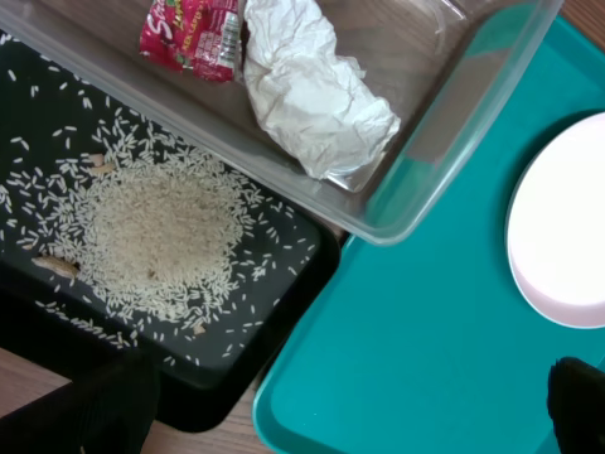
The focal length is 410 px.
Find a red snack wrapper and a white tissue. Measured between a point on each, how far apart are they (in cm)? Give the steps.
Red snack wrapper: at (190, 33), depth ~ 25.8 cm
White tissue: at (327, 120), depth ~ 25.7 cm
Difference across the image ~ 10.3 cm
Depth difference = 25.8 - 25.7 = 0.1 cm
Straight-line distance = sqrt(difference across the image**2 + depth difference**2) = sqrt(10.3**2 + 0.1**2) = 10.3 cm
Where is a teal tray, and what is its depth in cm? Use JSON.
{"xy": [420, 355], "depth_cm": 36.3}
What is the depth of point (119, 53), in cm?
26.4
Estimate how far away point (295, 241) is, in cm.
31.8
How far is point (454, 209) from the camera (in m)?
0.336
